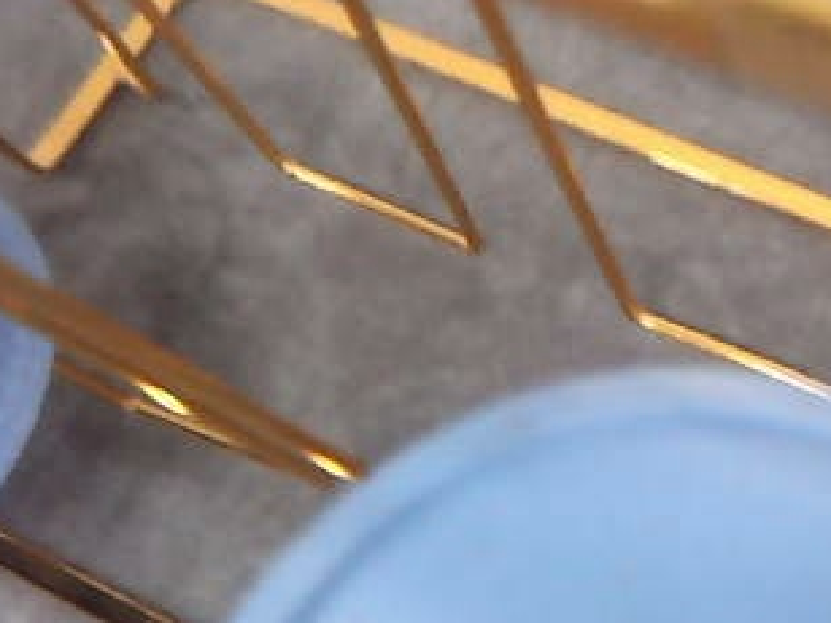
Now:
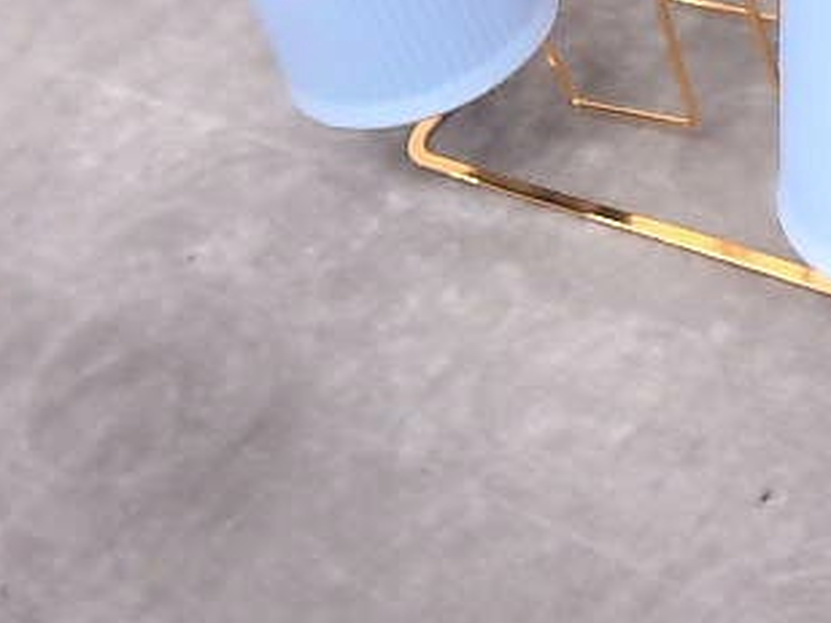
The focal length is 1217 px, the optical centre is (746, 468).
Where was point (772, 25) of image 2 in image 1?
[468, 227]
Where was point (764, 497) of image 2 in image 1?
out of view
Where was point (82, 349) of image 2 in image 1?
out of view
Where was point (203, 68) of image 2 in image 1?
out of view
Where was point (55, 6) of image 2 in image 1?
out of view
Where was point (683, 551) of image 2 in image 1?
out of view
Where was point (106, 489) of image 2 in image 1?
out of view
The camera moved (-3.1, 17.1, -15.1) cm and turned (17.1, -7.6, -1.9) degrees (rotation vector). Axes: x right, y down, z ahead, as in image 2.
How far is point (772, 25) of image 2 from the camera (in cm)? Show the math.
In image 1: (468, 227)
Lens distortion: small
With the camera's turn undone = (468, 227) rotated by (-17.1, 7.6, 1.9) degrees = (640, 589)
Parallax in y = 589 − 25 = 564 px
Pixels from centre = 589 − 468 = 121 px
Depth = (focal length × move down − pixels from centre × move ahead) ÷ parallax = (1217 × 17.1 − 121 × (-15.1)) ÷ 564 = (20810.7 − (-1827.1)) ÷ 564 = 22637.8 ÷ 564 = 40.1 cm
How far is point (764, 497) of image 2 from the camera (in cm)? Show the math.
In image 1: out of view, so can't triangulate
Depth by eye ≈ 29.9 cm
